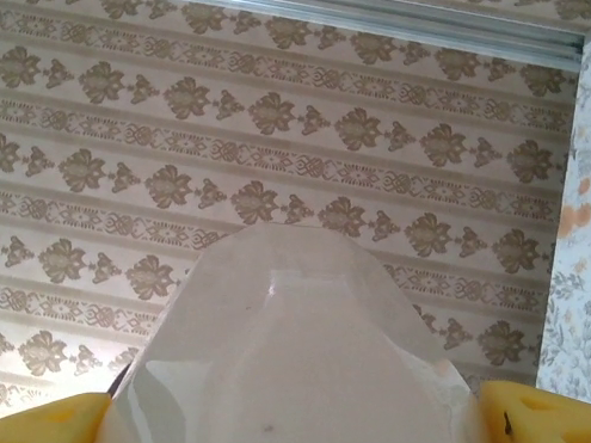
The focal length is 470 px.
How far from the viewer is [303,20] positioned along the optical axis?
739 mm

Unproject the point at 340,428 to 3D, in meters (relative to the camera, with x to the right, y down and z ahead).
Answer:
(0.007, 0.031, 0.068)

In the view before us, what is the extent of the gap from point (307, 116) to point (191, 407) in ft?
2.253

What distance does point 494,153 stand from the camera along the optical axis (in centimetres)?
72.8

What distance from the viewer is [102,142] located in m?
0.717

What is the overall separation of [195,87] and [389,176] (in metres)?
0.332

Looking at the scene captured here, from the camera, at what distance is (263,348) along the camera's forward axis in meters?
0.079

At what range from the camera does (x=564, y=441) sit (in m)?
0.069

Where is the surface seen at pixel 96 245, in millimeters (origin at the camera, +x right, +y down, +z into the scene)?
(-304, 36, 703)

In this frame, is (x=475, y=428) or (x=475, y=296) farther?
(x=475, y=296)

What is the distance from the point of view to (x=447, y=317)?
705 mm

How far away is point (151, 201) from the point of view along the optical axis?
711mm

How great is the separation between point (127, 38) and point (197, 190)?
0.874 ft

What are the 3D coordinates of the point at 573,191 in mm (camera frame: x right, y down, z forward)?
(370, -40, 622)

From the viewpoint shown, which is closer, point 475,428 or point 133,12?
point 475,428

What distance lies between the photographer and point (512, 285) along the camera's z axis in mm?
711

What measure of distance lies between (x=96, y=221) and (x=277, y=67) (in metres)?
0.368

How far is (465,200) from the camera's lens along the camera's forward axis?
28.40 inches

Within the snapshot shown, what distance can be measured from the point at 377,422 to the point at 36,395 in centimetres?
76.8

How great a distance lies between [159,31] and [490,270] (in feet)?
2.079
